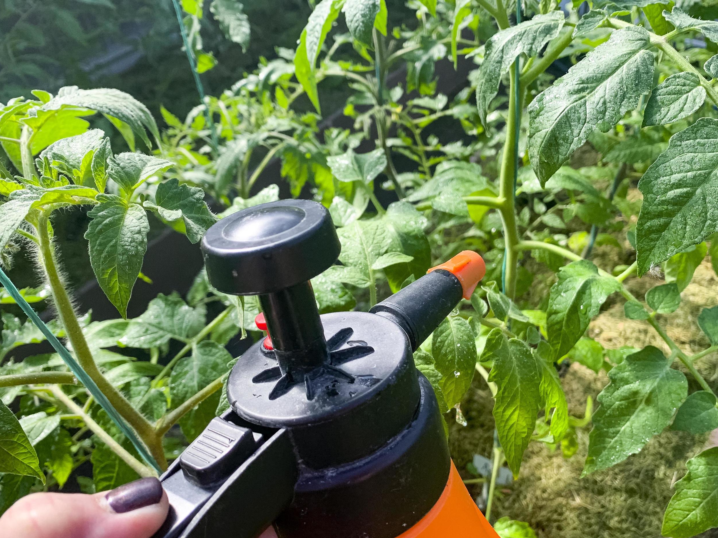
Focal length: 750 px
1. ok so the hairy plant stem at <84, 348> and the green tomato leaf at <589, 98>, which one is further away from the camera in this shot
The hairy plant stem.
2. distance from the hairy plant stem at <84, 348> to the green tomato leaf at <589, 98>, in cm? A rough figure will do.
I get 27 centimetres.
